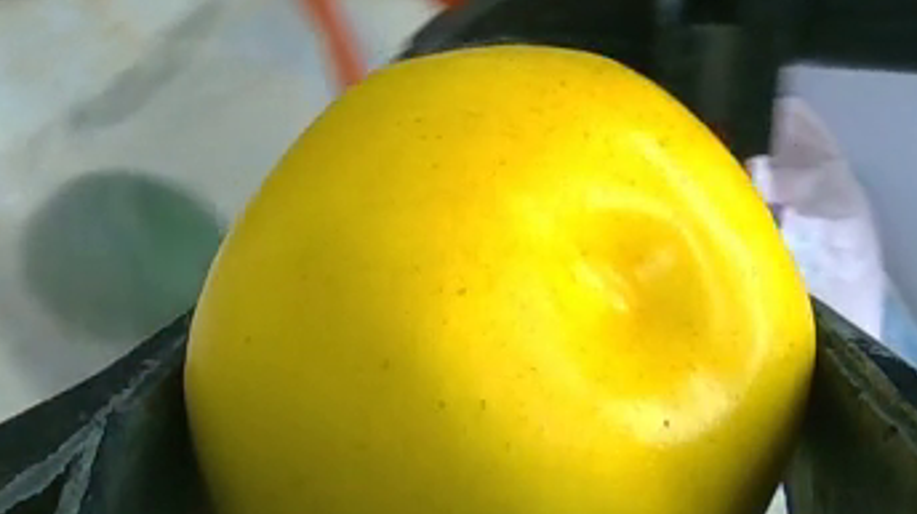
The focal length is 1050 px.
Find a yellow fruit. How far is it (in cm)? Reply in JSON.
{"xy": [505, 339], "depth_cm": 9.4}
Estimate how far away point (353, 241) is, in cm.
9.7
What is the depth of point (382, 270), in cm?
9.5
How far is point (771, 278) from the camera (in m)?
0.109
